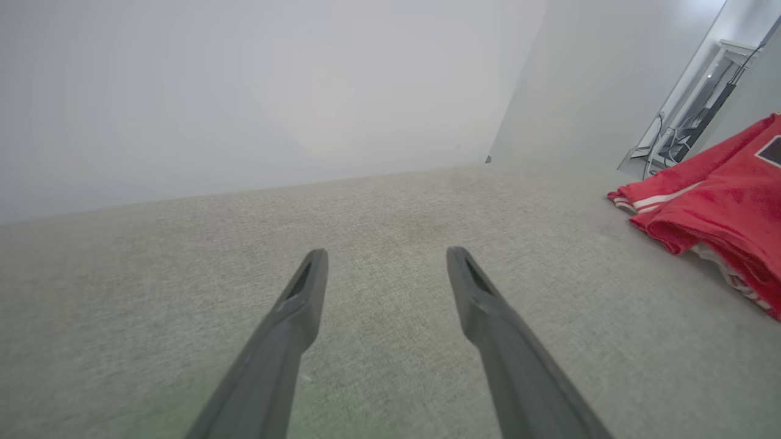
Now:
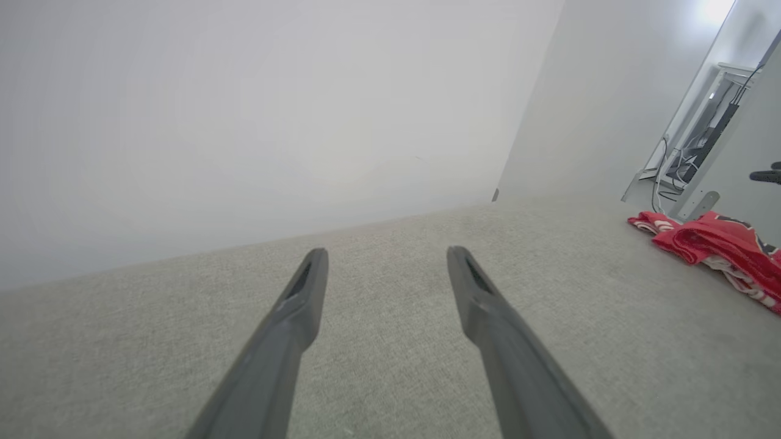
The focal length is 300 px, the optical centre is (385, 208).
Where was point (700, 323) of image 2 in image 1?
[693, 283]
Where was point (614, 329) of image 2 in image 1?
[604, 284]
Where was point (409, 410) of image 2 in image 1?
[378, 357]
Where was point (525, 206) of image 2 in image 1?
[517, 166]
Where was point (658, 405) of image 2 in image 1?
[649, 360]
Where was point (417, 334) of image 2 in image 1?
[392, 281]
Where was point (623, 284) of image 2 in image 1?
[615, 242]
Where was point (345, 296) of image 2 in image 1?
[316, 242]
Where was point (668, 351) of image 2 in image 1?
[660, 308]
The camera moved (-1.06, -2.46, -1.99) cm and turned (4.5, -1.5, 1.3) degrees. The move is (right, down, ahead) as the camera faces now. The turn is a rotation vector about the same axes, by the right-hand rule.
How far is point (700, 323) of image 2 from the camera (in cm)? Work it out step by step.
Match in image 1: (693, 283)
Lens distortion: too large to triangulate
Estimated depth ~ 22.9 cm
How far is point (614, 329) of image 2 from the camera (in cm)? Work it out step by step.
Match in image 1: (604, 284)
Lens distortion: too large to triangulate
Estimated depth ~ 21.1 cm
